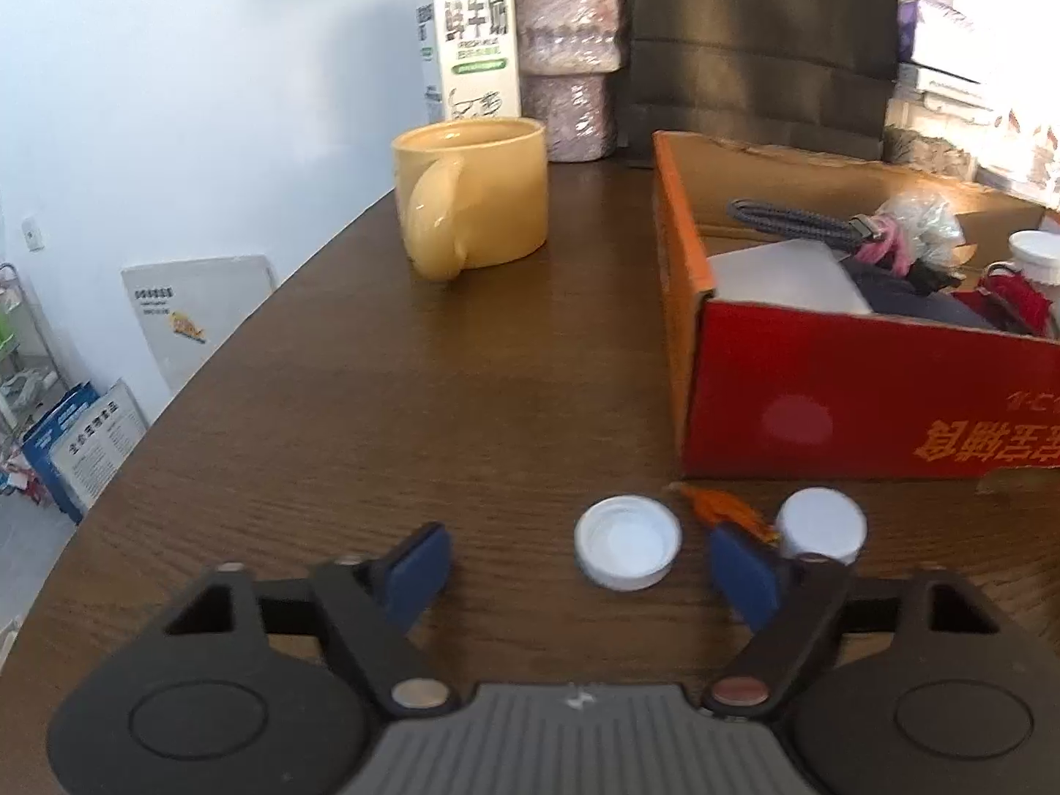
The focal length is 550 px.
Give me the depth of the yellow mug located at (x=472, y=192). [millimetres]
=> 282 millimetres
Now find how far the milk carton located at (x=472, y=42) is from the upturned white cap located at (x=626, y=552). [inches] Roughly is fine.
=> 17 inches
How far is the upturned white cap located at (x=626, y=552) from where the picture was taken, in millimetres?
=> 154 millimetres
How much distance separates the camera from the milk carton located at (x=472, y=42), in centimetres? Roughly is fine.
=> 39 centimetres
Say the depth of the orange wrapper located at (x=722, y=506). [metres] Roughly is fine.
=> 0.17 metres
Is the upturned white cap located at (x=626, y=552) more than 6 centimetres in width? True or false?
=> false
